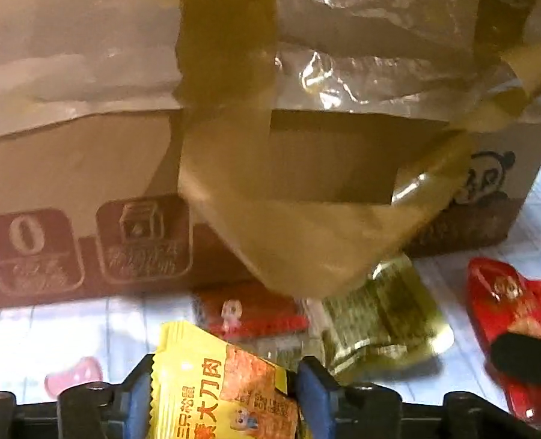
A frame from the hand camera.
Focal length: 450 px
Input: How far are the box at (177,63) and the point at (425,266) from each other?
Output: About 15.4 cm.
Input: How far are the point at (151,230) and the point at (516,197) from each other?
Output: About 17.8 cm.
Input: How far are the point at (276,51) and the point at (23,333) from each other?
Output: About 14.7 cm.
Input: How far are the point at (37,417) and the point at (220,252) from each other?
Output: About 11.0 cm.
